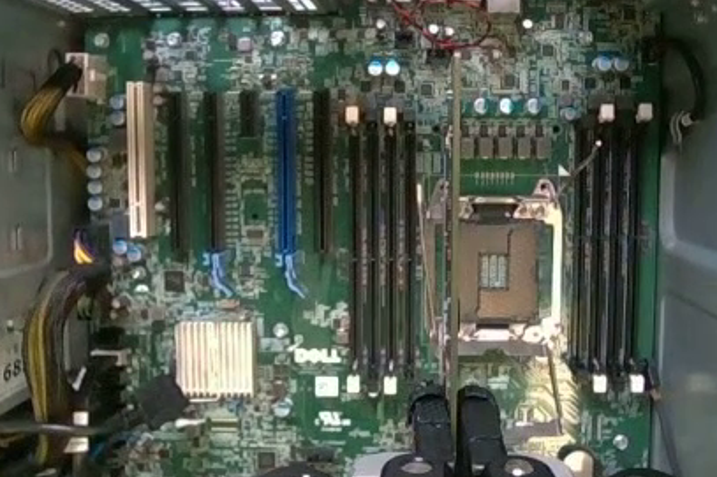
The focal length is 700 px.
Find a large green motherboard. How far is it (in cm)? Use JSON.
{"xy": [275, 155], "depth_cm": 39.2}
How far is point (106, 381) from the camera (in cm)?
39.9
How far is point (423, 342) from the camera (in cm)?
39.6
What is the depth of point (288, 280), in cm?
38.2
